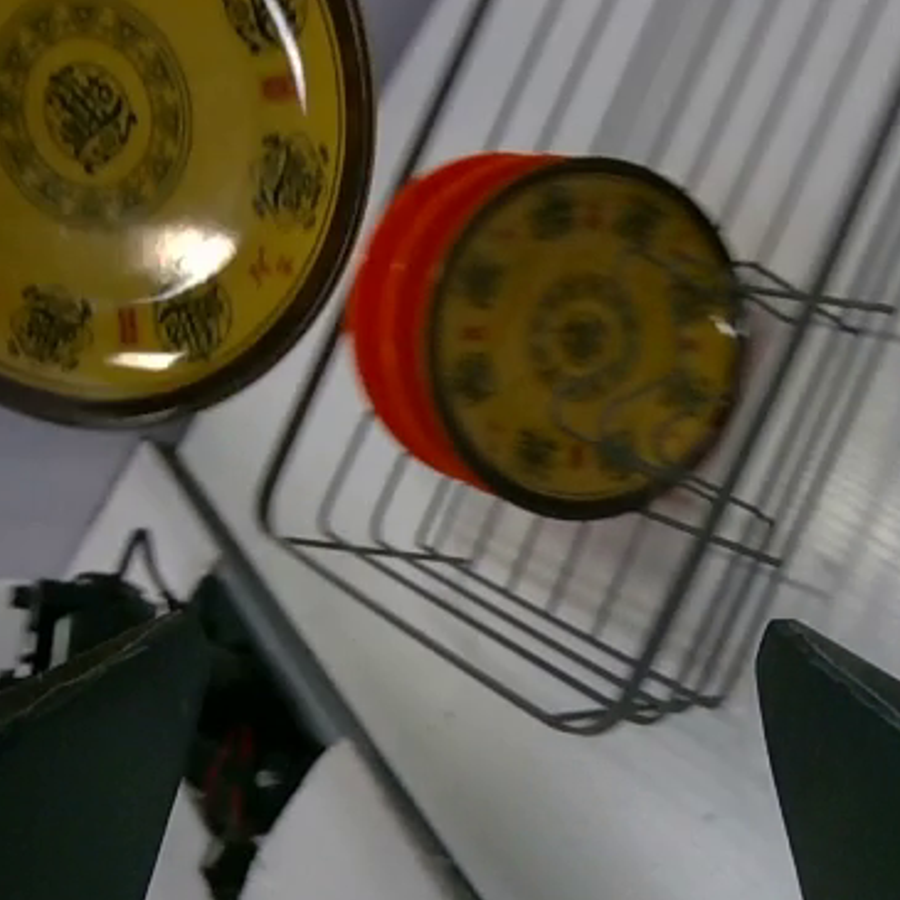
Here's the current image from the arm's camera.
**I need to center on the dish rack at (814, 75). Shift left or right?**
Right.

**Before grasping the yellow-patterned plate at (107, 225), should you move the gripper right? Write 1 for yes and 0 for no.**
0

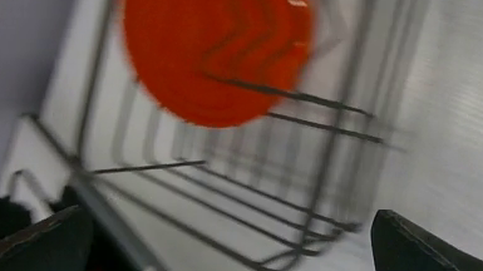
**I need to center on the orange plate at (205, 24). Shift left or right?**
Left.

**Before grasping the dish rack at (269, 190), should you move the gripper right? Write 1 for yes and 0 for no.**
1

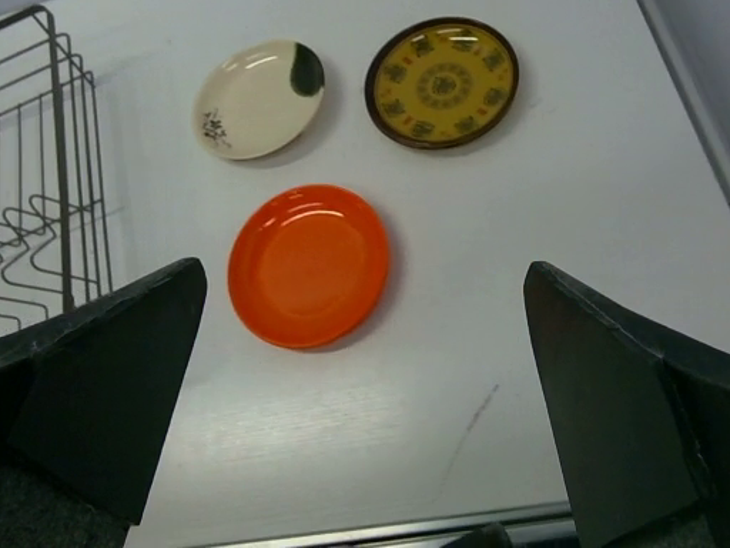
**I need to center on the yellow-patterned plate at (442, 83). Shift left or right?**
Right.

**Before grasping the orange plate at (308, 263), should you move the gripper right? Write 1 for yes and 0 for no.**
0

